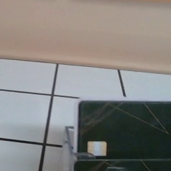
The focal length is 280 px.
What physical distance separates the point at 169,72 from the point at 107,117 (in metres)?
0.386

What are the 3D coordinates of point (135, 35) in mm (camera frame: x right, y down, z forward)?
(80, -82, 491)

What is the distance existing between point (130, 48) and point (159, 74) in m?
0.069

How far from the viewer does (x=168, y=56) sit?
50.9 cm

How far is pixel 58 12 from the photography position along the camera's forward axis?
1.542ft

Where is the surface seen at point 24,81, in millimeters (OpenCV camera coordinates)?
(-90, -5, 402)

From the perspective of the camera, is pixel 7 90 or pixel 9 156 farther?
pixel 7 90

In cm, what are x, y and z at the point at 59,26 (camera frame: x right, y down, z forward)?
(-4.5, -10.0, 48.1)

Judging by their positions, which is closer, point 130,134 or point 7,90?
point 130,134

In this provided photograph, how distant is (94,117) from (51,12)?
34.1cm

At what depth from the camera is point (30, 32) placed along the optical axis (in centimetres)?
48.4

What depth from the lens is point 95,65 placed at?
51.7cm

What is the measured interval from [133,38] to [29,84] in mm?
201

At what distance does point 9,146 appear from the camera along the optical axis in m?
0.281

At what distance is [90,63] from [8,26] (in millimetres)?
161

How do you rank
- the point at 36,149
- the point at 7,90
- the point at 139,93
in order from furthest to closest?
the point at 139,93
the point at 7,90
the point at 36,149

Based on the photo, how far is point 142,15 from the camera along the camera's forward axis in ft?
1.560

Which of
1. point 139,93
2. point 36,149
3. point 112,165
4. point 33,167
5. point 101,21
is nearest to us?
point 112,165

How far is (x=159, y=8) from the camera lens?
0.471 meters

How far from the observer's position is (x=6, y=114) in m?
0.327

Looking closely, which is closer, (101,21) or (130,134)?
(130,134)

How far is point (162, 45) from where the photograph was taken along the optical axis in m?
0.500

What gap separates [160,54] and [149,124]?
35.6 centimetres
